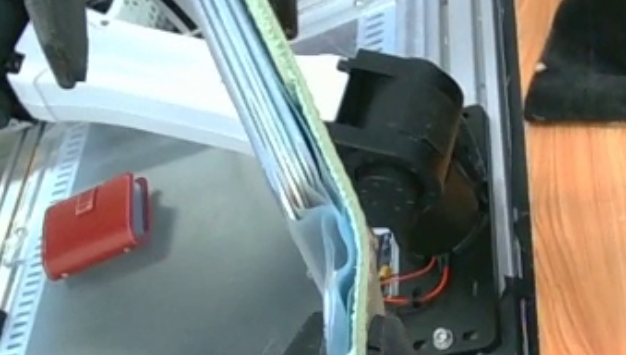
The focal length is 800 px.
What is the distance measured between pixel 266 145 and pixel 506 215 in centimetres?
42.6

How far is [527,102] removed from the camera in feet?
1.870

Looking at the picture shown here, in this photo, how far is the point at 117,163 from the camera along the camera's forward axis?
82.4 centimetres

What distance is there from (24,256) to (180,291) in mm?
234

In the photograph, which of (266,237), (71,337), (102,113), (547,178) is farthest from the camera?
(71,337)

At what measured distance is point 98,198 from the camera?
0.749 m

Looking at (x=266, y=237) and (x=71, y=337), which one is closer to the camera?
(x=266, y=237)

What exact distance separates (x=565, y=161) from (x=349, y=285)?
452mm

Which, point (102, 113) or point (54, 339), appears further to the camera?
point (54, 339)

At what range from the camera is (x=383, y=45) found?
707 millimetres

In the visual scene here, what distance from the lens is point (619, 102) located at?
52.7 centimetres

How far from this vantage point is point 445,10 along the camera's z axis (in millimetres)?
687

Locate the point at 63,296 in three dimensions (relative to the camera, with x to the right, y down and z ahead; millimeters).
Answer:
(-228, 111, 753)

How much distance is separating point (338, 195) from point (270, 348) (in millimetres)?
482

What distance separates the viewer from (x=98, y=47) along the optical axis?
0.477m

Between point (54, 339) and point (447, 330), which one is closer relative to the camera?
point (447, 330)

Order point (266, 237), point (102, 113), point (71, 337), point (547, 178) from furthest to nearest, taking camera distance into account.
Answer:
point (71, 337), point (266, 237), point (547, 178), point (102, 113)

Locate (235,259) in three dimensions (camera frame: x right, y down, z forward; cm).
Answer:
(-6.2, 6.8, 65.8)

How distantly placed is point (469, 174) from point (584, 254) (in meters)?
0.094

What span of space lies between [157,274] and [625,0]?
43.5 centimetres

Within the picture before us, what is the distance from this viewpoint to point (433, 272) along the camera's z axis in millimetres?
529

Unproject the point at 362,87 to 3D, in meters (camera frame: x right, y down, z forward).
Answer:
(0.030, -0.051, 0.461)

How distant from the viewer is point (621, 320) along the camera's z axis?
0.452 metres
